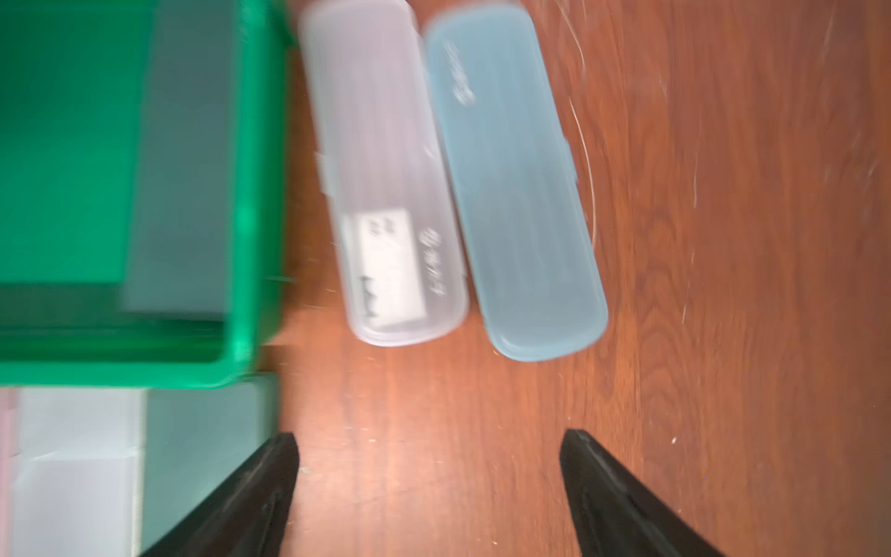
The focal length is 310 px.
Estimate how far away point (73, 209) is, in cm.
19.9
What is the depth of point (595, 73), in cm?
21.9
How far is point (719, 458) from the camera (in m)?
0.20
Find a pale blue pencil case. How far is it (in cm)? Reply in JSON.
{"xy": [511, 183], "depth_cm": 21.0}
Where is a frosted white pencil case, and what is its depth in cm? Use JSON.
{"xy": [381, 168], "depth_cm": 20.7}
